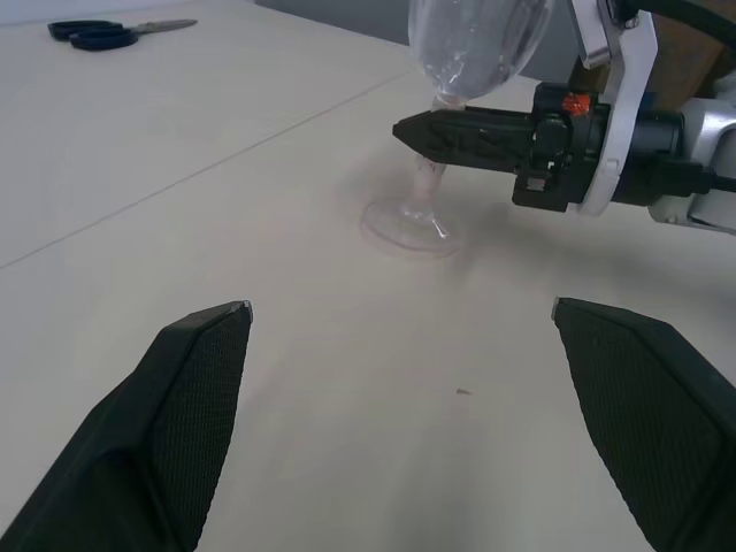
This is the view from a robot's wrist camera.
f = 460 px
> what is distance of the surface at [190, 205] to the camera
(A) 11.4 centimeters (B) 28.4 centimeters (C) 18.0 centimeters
B
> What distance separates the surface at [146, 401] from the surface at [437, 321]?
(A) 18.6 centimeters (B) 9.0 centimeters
A
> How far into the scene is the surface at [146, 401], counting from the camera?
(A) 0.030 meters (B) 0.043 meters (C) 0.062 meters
C
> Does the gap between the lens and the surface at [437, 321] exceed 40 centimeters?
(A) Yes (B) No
B
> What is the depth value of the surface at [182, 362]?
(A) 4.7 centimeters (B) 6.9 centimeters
B
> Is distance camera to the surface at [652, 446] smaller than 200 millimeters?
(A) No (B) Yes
B
